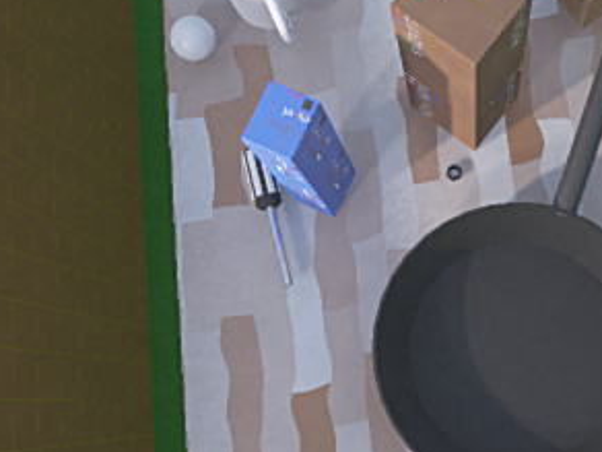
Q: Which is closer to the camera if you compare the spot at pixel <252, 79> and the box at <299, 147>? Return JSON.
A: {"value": "box at <299, 147>"}
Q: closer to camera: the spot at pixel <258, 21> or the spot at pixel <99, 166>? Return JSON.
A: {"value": "spot at pixel <258, 21>"}
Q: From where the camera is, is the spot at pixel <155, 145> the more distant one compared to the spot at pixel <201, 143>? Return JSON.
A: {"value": true}
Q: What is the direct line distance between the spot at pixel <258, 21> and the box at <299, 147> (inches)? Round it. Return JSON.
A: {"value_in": 10}
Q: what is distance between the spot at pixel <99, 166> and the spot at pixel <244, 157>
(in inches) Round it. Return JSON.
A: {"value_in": 26}
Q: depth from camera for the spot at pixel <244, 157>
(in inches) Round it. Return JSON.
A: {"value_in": 31}
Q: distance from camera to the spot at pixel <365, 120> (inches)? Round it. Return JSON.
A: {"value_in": 31}
